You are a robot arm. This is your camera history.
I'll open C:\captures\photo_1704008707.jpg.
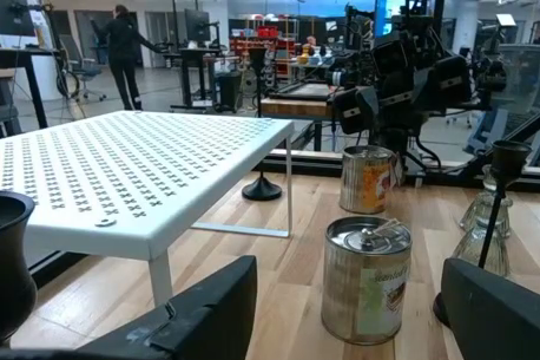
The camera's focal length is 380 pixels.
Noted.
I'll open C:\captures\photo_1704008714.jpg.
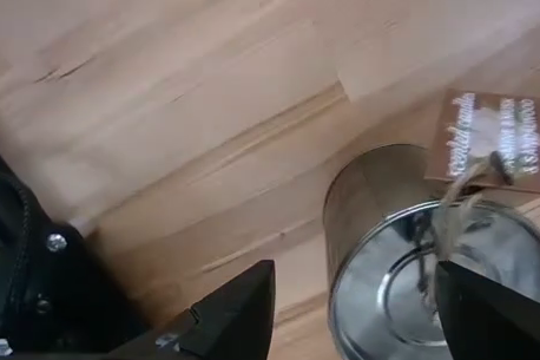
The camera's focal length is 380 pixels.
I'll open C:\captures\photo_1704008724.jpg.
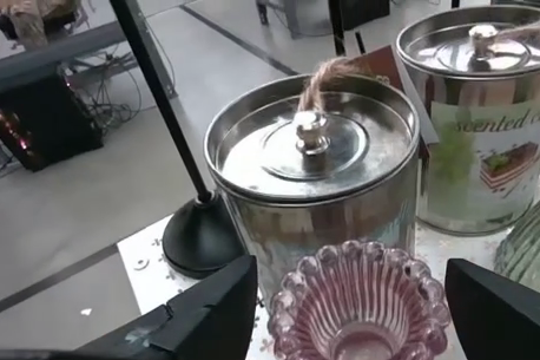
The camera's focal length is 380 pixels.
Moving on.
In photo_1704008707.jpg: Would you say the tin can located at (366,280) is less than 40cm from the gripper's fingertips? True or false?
True.

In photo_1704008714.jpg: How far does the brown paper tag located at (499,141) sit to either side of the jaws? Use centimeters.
Probably 4.7cm to the right.

